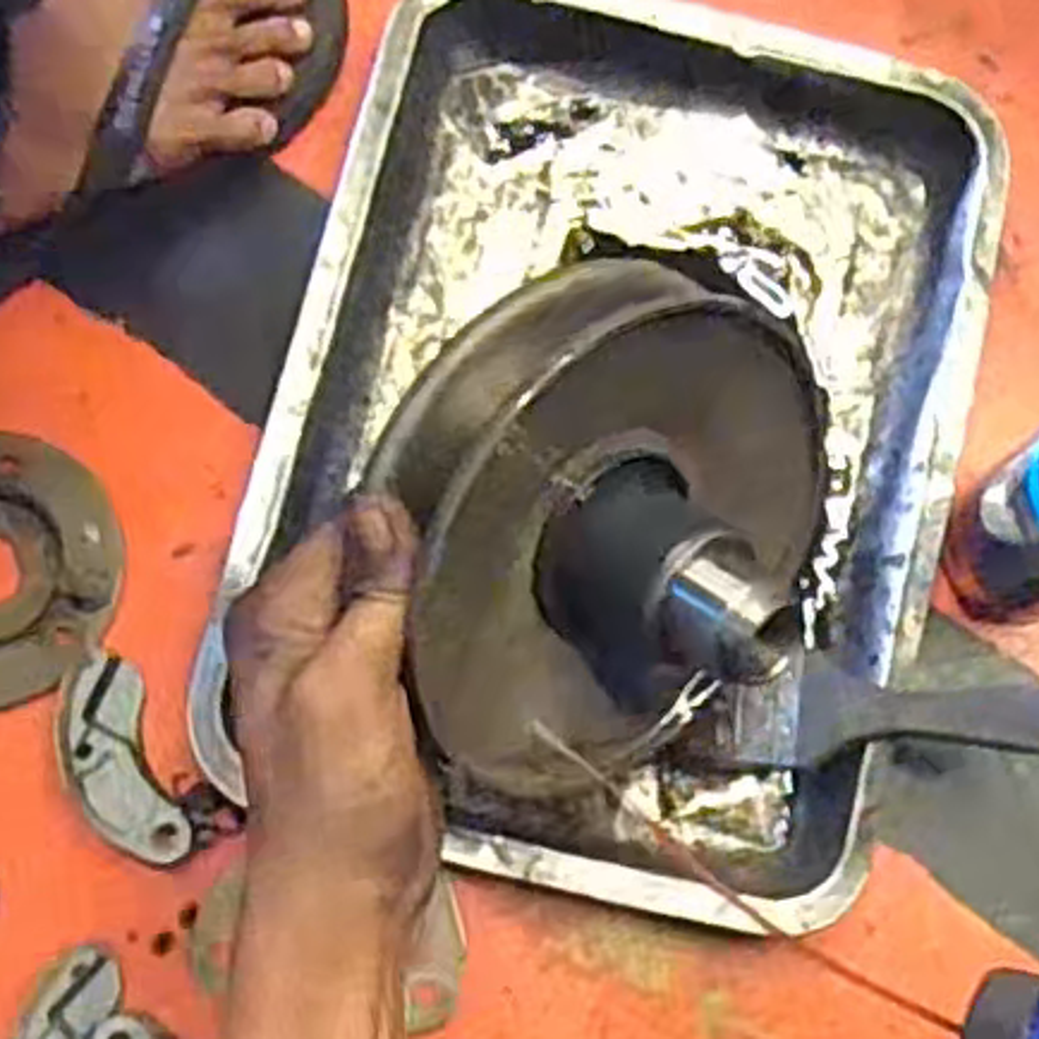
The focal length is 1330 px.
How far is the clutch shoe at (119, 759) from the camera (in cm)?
51.3
